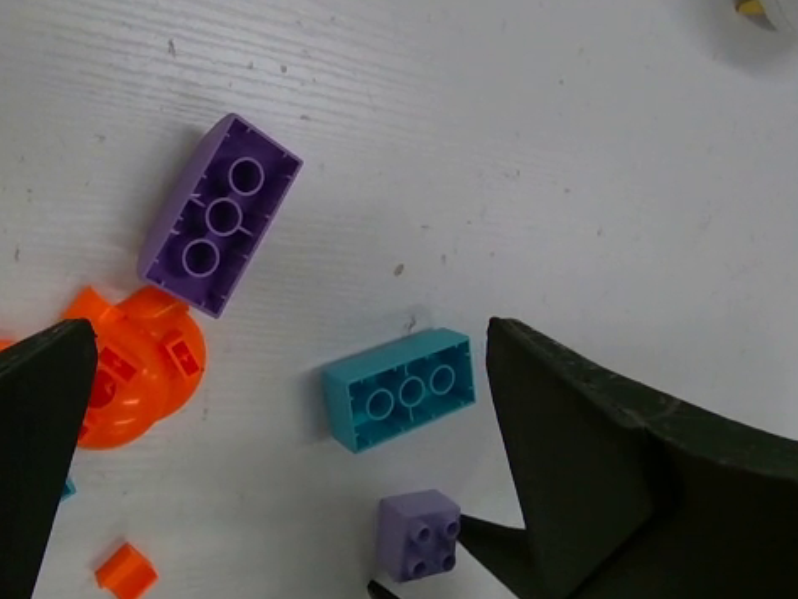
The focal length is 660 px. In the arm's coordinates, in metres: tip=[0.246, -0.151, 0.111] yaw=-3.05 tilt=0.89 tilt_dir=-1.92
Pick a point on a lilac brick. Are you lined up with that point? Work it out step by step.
Lilac brick: pixel (417, 535)
Where the gripper would land if lowered straight down: (178, 286)
Offset right in the picture: about 0.103 m
Offset up in the picture: about -0.117 m
Picture right, in the arm's axes = (cos(yaw), sin(yaw)) = (cos(-3.05), sin(-3.05)) = (-0.996, -0.091)
Picture up, in the arm's axes = (-sin(yaw), cos(yaw)) = (0.091, -0.996)
Move = offset right * picture right + offset up * picture up = 0.103 * (-0.996, -0.091) + (-0.117) * (0.091, -0.996) = (-0.113, 0.107) m
Goal = tip + move = (0.246, -0.151) + (-0.113, 0.107) = (0.133, -0.044) m
Length of the move = sqrt((-0.113)^2 + 0.107^2) = 0.156 m
Lined up (within 0.02 m)? 0.156 >= 0.02, so no
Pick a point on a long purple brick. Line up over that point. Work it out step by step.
Long purple brick: pixel (220, 213)
Where the gripper would land if lowered straight down: (178, 286)
Offset right in the picture: about 0.016 m
Offset up in the picture: about 0.024 m
Picture right, in the arm's axes = (cos(yaw), sin(yaw)) = (cos(-3.05), sin(-3.05)) = (-0.996, -0.091)
Picture up, in the arm's axes = (-sin(yaw), cos(yaw)) = (0.091, -0.996)
Move = offset right * picture right + offset up * picture up = 0.016 * (-0.996, -0.091) + 0.024 * (0.091, -0.996) = (-0.014, -0.025) m
Goal = tip + move = (0.246, -0.151) + (-0.014, -0.025) = (0.232, -0.176) m
Length of the move = sqrt((-0.014)^2 + (-0.025)^2) = 0.029 m
Lined up before the move (within 0.02 m)? 0.029 >= 0.02, so no
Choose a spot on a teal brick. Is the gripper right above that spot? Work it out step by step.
Teal brick: pixel (400, 387)
Where the gripper would land if lowered straight down: (178, 286)
Offset right in the picture: about 0.092 m
Offset up in the picture: about -0.049 m
Picture right, in the arm's axes = (cos(yaw), sin(yaw)) = (cos(-3.05), sin(-3.05)) = (-0.996, -0.091)
Picture up, in the arm's axes = (-sin(yaw), cos(yaw)) = (0.091, -0.996)
Move = offset right * picture right + offset up * picture up = 0.092 * (-0.996, -0.091) + (-0.049) * (0.091, -0.996) = (-0.096, 0.040) m
Goal = tip + move = (0.246, -0.151) + (-0.096, 0.040) = (0.150, -0.111) m
Length of the move = sqrt((-0.096)^2 + 0.040^2) = 0.104 m
Lined up (within 0.02 m)? 0.104 >= 0.02, so no
